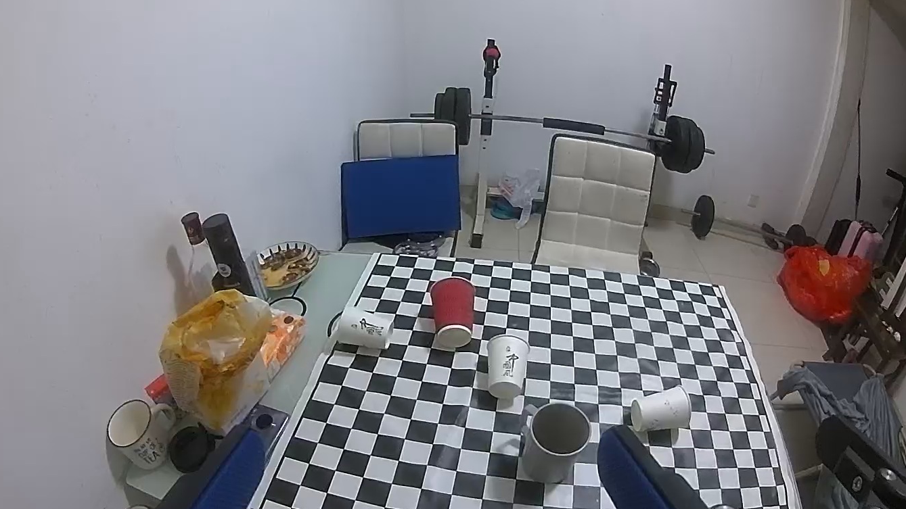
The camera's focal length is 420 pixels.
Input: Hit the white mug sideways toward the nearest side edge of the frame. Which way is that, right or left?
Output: Left.
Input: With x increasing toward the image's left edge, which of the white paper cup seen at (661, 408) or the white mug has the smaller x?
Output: The white paper cup.
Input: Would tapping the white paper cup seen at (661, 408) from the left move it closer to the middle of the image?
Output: No.
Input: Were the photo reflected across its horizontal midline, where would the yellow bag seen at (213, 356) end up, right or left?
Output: Left.
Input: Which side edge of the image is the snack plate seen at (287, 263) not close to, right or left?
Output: Right.
